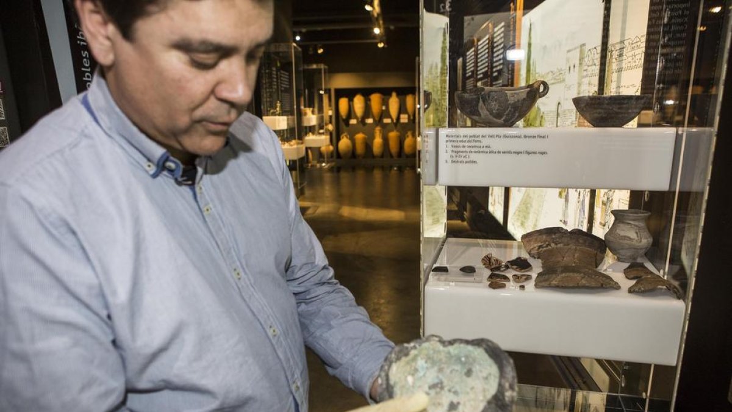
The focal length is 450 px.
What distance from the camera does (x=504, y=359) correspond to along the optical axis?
73cm

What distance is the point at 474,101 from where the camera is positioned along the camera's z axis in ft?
4.58

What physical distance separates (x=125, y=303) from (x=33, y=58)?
1592 millimetres

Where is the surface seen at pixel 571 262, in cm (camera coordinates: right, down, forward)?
(66, 18, 145)

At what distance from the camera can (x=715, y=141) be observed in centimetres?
127

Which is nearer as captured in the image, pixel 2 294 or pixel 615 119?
pixel 2 294

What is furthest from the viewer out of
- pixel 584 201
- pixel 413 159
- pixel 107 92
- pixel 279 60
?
pixel 413 159

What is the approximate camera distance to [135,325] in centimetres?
68

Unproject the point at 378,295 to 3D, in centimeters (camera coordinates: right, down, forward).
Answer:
(10, 71, 361)

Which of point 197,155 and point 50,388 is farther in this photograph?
point 197,155

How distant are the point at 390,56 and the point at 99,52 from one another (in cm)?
1026

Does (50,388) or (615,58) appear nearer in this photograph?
(50,388)

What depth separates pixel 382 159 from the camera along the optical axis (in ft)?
35.8

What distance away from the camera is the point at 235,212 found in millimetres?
884

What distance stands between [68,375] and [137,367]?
10cm

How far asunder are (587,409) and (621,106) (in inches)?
44.7

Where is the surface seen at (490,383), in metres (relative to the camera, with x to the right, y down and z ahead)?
(0.20, 0.28, 0.72)

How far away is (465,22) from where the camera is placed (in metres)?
1.53

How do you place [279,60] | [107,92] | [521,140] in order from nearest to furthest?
[107,92]
[521,140]
[279,60]

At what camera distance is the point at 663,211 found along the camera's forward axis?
147 centimetres

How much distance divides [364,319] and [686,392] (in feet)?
4.03

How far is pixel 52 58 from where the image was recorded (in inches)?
72.3

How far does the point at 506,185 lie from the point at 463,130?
21 centimetres
